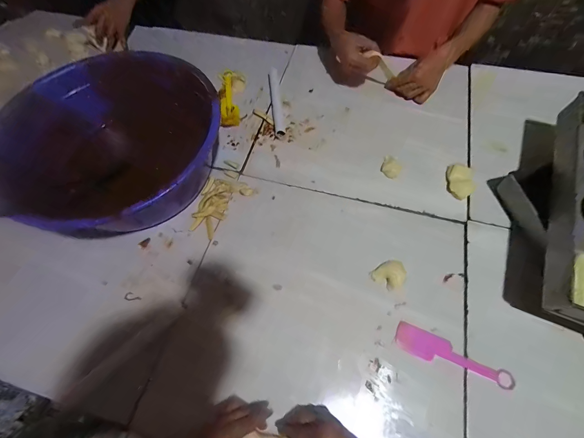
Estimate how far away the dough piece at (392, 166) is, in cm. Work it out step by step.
Edge pixels: (395, 159), (386, 177)
Actual size ≈ 4.5 cm
Size in pixels = √((395 - 386)² + (177 - 159)²) = 20 px
Focal length ≈ 280 px
Distance from the camera = focal length × actual size / size in pixels = 280 × 4.5 / 20 = 63.0 cm
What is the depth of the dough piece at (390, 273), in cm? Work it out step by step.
Edge pixels: (369, 274), (406, 274)
Actual size ≈ 6.8 cm
Size in pixels = 406 - 369 = 37 px
Distance from the camera = focal length × actual size / size in pixels = 280 × 6.8 / 37 = 51.5 cm
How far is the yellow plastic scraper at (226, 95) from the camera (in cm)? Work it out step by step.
Edge pixels: (227, 69), (230, 126)
Actual size ≈ 15.1 cm
Size in pixels = √((230 - 227)² + (126 - 69)²) = 57 px
Distance from the camera = focal length × actual size / size in pixels = 280 × 15.1 / 57 = 74.2 cm
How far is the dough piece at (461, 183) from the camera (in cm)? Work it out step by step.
Edge pixels: (459, 163), (459, 200)
Actual size ≈ 7.9 cm
Size in pixels = 200 - 163 = 37 px
Distance from the camera = focal length × actual size / size in pixels = 280 × 7.9 / 37 = 59.8 cm
